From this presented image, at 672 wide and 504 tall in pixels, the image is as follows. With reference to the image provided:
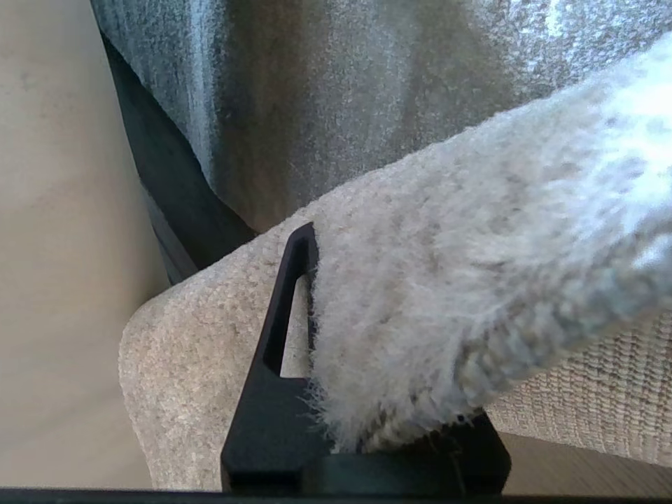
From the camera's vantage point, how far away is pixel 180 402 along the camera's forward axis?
185mm

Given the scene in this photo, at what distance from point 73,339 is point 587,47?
0.887ft

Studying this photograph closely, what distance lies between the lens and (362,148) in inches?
10.21

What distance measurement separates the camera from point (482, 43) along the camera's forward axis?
6.84 inches

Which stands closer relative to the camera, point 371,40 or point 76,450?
point 371,40

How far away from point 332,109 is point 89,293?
172mm

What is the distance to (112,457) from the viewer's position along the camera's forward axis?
0.38 m

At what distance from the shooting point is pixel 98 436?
0.34 meters

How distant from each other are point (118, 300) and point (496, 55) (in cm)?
22.4

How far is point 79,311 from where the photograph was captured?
0.23 metres

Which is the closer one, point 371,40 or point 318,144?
point 371,40

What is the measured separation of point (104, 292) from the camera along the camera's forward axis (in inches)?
9.42

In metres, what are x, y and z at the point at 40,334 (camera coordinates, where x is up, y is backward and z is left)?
(-0.043, -0.222, 0.154)

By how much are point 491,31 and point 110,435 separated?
377 mm

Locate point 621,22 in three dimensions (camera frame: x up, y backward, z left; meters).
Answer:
(0.067, -0.138, -0.083)

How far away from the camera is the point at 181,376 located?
7.19 inches

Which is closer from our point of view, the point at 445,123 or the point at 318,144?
the point at 445,123
